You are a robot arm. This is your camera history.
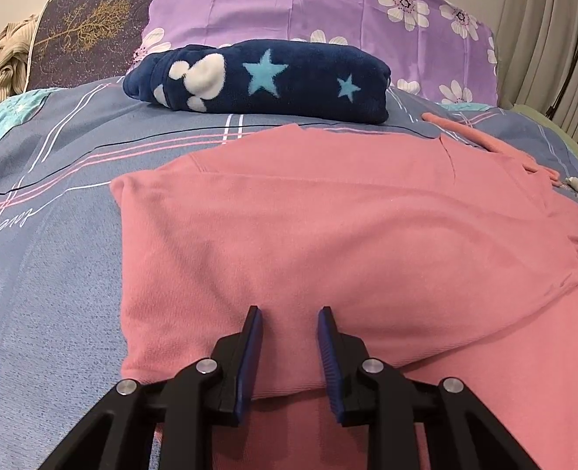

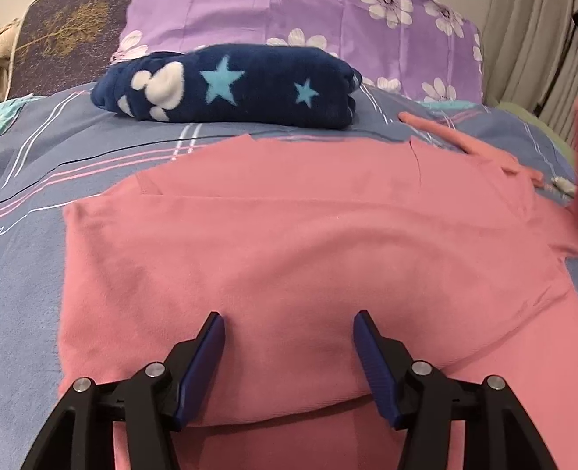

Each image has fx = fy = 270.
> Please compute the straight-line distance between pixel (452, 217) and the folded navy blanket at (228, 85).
0.248 meters.
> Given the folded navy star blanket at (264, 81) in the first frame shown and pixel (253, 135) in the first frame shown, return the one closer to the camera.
Pixel (253, 135) in the first frame shown.
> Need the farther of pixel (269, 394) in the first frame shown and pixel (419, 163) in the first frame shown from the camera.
Pixel (419, 163) in the first frame shown.
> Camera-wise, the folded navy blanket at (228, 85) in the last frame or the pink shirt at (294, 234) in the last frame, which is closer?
The pink shirt.
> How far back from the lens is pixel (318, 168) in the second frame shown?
0.205 meters.
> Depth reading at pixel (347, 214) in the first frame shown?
0.161 meters.
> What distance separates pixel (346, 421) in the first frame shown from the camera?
0.062 meters.
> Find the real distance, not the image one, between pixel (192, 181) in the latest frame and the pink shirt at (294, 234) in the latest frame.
0.084 meters.
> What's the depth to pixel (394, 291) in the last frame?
0.137 meters.
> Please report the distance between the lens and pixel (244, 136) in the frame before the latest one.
0.225 meters.
